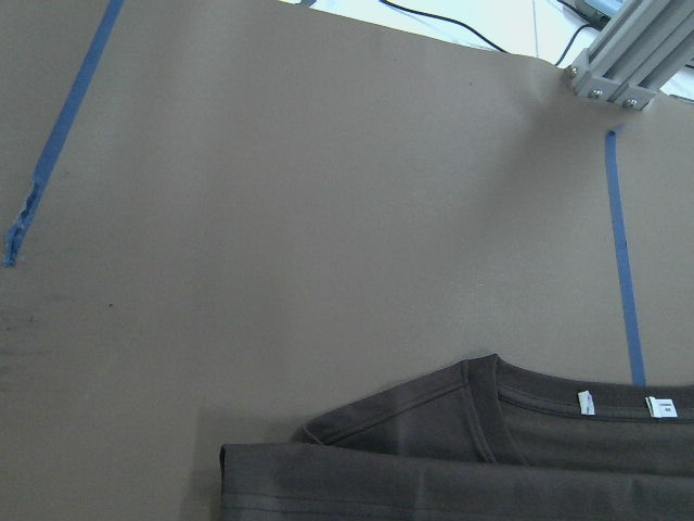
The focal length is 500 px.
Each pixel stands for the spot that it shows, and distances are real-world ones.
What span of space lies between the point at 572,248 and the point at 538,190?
0.050 meters

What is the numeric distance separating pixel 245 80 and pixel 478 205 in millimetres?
193

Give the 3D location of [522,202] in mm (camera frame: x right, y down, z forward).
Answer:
(130, -45, 375)

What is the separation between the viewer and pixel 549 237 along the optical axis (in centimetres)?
36.7

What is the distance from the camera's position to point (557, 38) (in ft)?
2.025

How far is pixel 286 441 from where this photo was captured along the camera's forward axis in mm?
280

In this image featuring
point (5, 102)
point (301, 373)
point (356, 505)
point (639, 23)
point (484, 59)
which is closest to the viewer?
point (356, 505)

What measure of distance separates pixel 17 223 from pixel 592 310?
0.373 metres

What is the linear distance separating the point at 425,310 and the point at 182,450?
164 millimetres

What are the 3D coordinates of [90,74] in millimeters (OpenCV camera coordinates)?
(-177, -130, 347)

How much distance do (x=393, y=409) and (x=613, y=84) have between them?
12.56 inches

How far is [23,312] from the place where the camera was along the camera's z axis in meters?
0.279

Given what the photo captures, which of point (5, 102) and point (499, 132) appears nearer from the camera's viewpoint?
point (5, 102)

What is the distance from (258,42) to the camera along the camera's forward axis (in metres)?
0.386

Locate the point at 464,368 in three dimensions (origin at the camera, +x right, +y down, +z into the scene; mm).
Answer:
(73, 65, 312)

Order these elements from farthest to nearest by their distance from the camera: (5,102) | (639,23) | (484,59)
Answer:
1. (484,59)
2. (639,23)
3. (5,102)

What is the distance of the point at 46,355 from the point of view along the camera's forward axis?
0.272m

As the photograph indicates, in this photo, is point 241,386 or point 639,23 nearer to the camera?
point 241,386

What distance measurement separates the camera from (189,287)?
30.2 centimetres

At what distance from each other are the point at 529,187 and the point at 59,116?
33.3cm

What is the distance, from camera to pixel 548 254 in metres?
0.361

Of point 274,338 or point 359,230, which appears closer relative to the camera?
point 274,338

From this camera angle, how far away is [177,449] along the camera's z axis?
26.7cm
